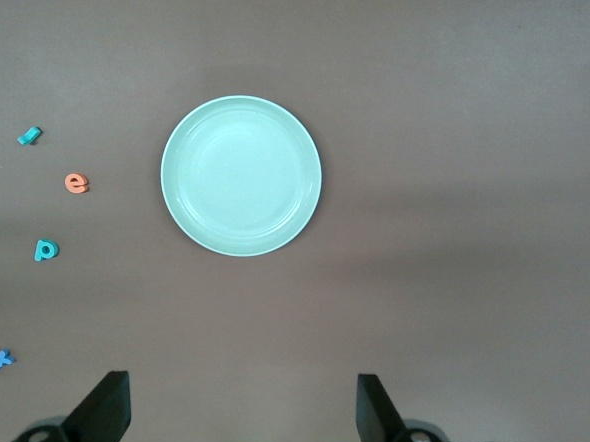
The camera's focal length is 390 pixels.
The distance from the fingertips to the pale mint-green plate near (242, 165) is 36.7 cm.
